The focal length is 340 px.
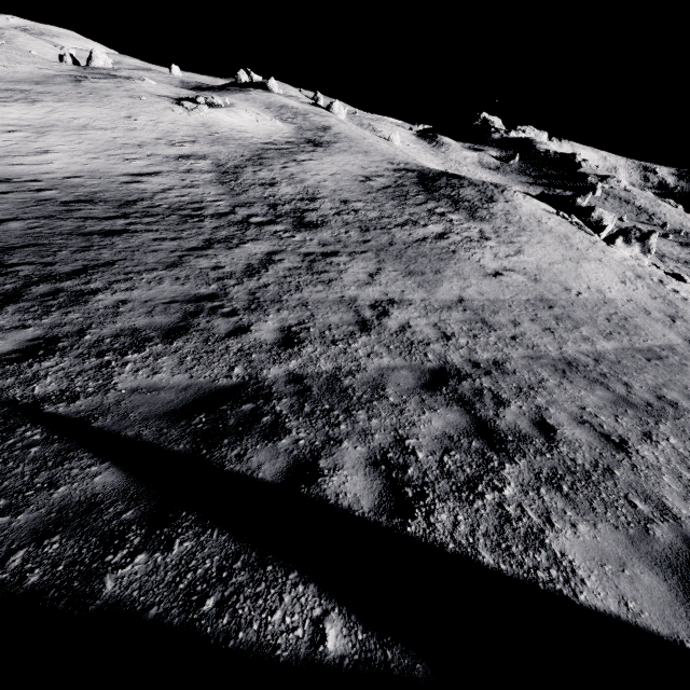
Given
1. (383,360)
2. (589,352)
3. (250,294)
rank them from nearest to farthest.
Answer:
(383,360)
(250,294)
(589,352)

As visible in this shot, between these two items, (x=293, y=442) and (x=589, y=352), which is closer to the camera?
(x=293, y=442)

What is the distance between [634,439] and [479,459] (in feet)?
10.7

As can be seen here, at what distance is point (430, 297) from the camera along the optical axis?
11.4m

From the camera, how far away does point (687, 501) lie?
4406mm

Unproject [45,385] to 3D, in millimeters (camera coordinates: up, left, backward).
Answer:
(-553, 4092, -4719)

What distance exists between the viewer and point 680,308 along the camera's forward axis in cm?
1659

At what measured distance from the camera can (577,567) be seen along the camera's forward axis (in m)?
3.22

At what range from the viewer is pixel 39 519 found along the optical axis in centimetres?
284

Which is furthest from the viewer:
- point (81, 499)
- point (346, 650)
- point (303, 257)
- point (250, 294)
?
point (303, 257)

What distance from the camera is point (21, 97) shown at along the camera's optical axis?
2616cm

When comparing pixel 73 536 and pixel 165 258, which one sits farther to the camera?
pixel 165 258

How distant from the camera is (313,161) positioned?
30.5 meters

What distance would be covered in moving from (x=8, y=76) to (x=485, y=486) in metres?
46.8

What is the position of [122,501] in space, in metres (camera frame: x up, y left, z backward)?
(-1.41, 2.00, -3.10)

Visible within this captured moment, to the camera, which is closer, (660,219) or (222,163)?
(222,163)

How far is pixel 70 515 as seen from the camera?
2.91 meters

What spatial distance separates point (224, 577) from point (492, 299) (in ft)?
39.7

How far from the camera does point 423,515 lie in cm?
344

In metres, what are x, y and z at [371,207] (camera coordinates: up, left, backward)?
(8.75, -1.68, -21.97)

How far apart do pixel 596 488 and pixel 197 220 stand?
1593cm

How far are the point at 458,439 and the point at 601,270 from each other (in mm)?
19460

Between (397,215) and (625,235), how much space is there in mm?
19062
